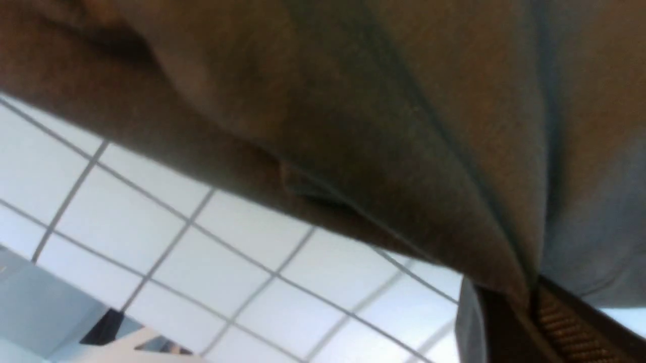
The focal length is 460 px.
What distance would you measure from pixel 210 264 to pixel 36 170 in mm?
87

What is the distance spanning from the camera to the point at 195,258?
0.725 feet

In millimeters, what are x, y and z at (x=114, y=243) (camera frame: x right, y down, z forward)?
(-103, 26, 218)

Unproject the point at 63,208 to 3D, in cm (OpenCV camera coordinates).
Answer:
(-12.4, 0.9, 21.2)

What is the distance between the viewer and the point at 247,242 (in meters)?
0.22

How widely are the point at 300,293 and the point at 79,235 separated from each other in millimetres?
108

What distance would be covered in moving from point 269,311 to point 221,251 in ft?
0.13

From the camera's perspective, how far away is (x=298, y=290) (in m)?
0.23

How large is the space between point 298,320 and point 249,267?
1.53 inches

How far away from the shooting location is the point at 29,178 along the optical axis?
206 millimetres

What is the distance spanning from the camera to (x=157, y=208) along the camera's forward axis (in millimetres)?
211

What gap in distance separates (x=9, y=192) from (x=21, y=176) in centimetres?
1.1

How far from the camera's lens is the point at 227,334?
0.24 meters

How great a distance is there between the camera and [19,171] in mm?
204

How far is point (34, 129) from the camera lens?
0.20 meters

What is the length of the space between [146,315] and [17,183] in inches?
3.40

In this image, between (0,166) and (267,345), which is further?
(267,345)

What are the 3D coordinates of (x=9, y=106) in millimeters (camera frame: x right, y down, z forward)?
(-135, -35, 192)

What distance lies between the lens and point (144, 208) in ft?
0.69

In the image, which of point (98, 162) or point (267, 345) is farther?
point (267, 345)
